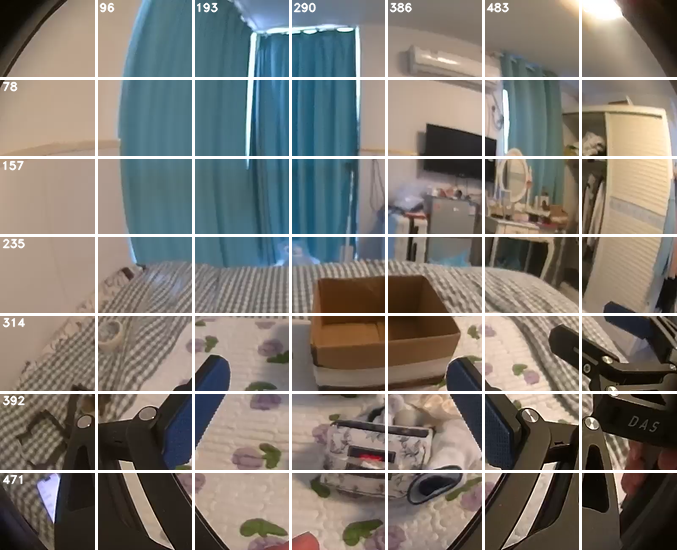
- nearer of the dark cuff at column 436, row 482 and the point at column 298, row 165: dark cuff at column 436, row 482
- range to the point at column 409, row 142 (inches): 77.3
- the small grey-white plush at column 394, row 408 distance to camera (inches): 12.0
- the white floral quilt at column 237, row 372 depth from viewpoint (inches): 16.5
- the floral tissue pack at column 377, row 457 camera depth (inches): 9.0
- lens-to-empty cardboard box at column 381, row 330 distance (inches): 20.5
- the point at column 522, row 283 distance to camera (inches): 26.9
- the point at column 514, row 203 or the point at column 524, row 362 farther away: point at column 514, row 203
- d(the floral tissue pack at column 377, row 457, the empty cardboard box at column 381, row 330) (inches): 12.1
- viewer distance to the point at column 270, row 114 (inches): 74.9
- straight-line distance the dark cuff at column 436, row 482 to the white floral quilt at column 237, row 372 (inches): 14.2
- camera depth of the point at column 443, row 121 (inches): 72.6
